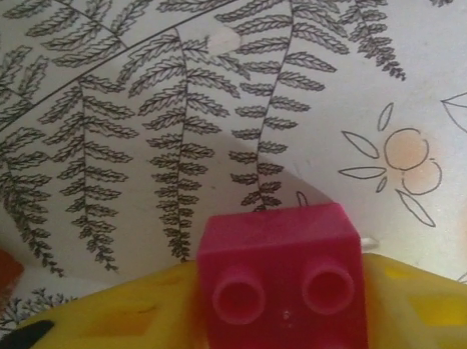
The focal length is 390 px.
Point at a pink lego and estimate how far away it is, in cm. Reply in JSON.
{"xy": [283, 274], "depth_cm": 7.5}
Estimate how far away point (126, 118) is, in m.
0.09
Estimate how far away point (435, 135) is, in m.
0.09
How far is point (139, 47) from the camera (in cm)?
8.5
